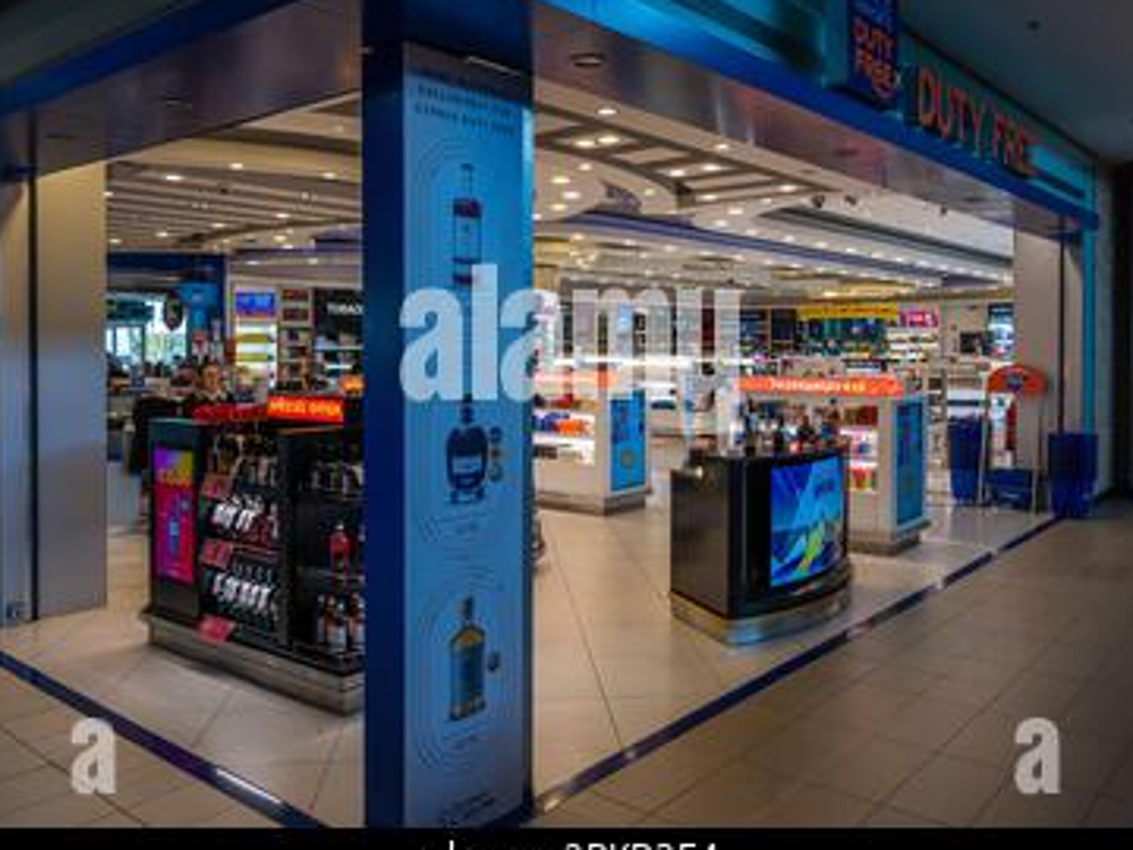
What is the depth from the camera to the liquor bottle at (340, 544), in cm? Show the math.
Edges: (340, 523), (340, 571)
Physical size across the view ≈ 22.0 cm
Apparent size = 571 − 523 = 48 px
Focal length ≈ 950 px
Depth = focal length × physical size / apparent size = 950 × 22.0 / 48 = 435.4 cm
